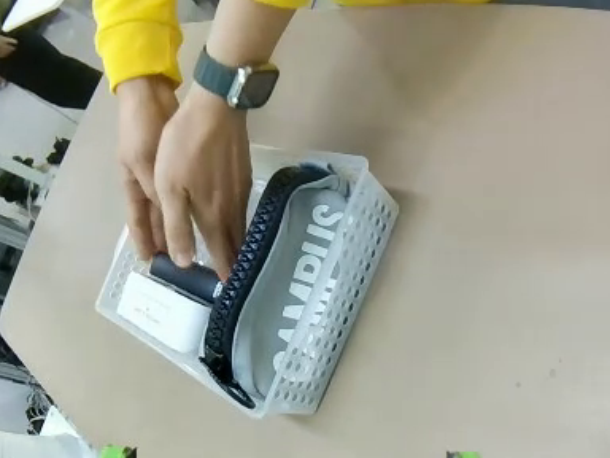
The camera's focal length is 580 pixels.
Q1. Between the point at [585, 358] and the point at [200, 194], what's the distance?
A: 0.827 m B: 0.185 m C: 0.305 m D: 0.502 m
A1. C

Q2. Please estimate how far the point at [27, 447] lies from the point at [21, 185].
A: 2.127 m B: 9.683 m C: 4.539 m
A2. A

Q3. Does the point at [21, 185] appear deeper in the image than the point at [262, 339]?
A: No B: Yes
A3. B

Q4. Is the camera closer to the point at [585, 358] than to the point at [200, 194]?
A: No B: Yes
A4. B

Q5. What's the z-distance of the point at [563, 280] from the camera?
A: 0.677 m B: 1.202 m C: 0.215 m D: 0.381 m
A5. D

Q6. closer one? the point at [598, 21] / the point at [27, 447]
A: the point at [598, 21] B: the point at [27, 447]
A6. A

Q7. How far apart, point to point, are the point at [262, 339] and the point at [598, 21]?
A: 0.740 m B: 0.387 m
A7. B

